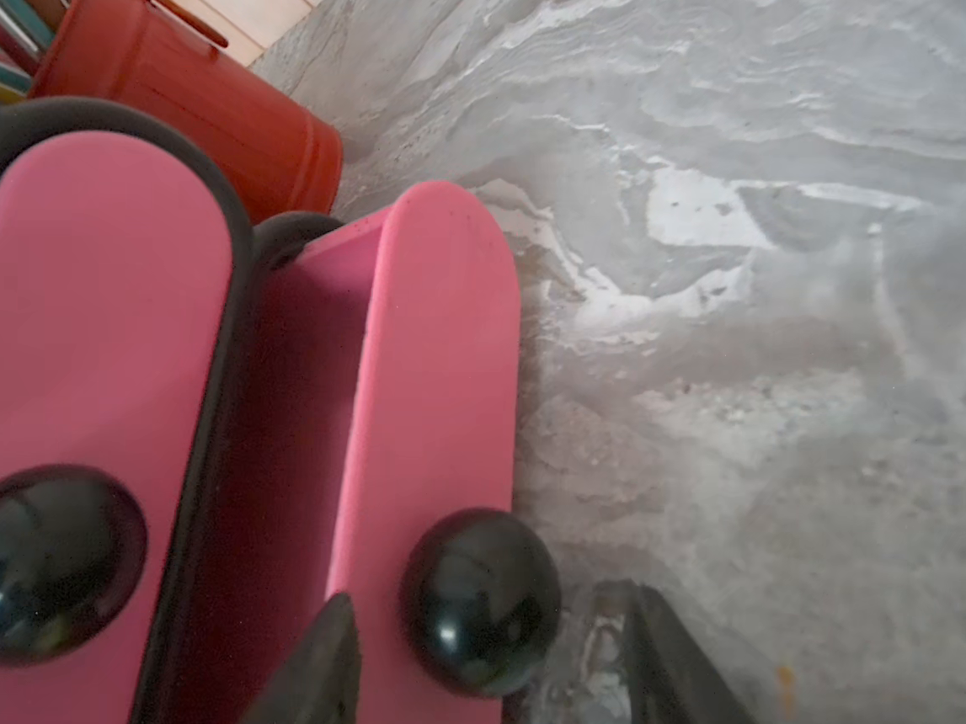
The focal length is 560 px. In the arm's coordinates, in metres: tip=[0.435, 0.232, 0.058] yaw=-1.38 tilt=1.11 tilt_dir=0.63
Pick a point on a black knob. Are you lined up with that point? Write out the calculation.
Black knob: pixel (477, 619)
Going straight down, the gripper lands at: (529, 624)
Error right in the image ≈ -0.007 m
Error up in the image ≈ 0.001 m
Image right, in the arm's axes = (cos(yaw), sin(yaw)) = (cos(-1.38), sin(-1.38)) = (0.190, -0.982)
Image up, in the arm's axes = (-sin(yaw), cos(yaw)) = (0.982, 0.190)
Move = error right × image right + error up × image up = -0.007 × (0.190, -0.982) + 0.001 × (0.982, 0.190) = (0.000, 0.007) m
New position = tip + move = (0.435, 0.232) + (0.000, 0.007) = (0.435, 0.239) m
Length of the move = √(0.000² + 0.007²) = 0.007 m
Lined up (within 0.02 m)? 0.007 < 0.02, so yes
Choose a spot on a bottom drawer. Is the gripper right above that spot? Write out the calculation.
Bottom drawer: pixel (429, 374)
Going straight down, the gripper lands at: (529, 624)
Error right in the image ≈ -0.022 m
Error up in the image ≈ 0.048 m
Image right, in the arm's axes = (cos(yaw), sin(yaw)) = (cos(-1.38), sin(-1.38)) = (0.190, -0.982)
Image up, in the arm's axes = (-sin(yaw), cos(yaw)) = (0.982, 0.190)
Move = error right × image right + error up × image up = -0.022 × (0.190, -0.982) + 0.048 × (0.982, 0.190) = (0.043, 0.031) m
New position = tip + move = (0.435, 0.232) + (0.043, 0.031) = (0.478, 0.263) m
Length of the move = √(0.043² + 0.031²) = 0.053 m
Lined up (within 0.02 m)? 0.053 ≥ 0.02, so no
